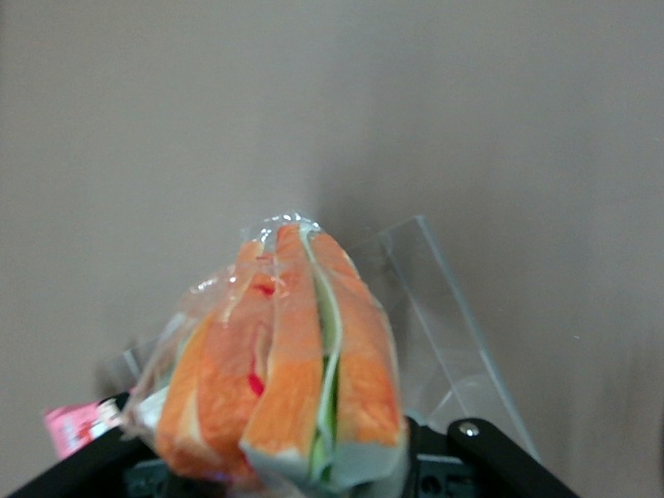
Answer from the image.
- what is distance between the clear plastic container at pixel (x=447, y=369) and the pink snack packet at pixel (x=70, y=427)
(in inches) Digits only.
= 11.0
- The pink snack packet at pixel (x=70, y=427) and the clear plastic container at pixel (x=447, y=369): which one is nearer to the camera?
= pink snack packet
